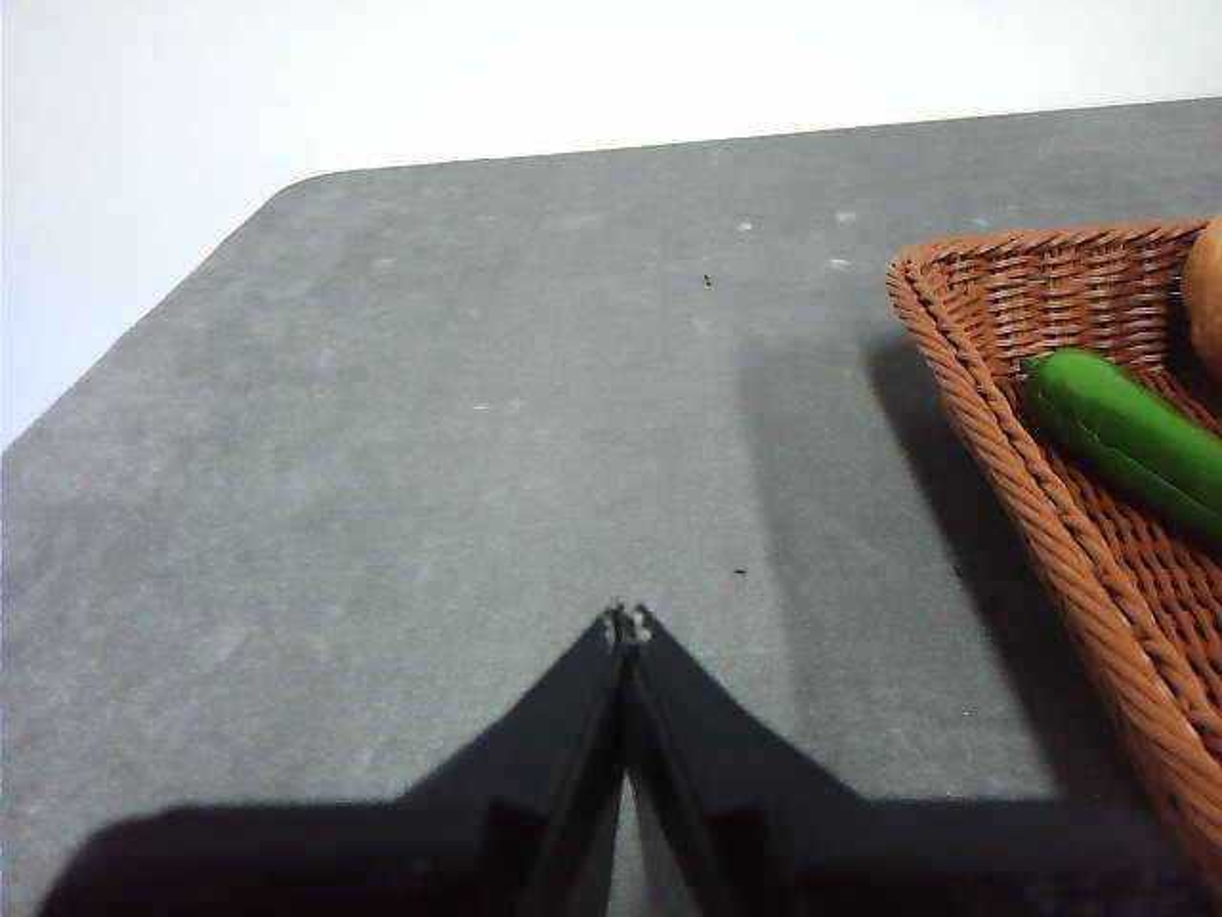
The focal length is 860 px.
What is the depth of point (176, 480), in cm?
38.2
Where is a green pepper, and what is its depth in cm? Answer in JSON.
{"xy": [1159, 459], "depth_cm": 28.0}
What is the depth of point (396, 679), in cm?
27.8
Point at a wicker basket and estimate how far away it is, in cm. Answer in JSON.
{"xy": [982, 300], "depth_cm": 36.4}
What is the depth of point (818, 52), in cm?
68.7
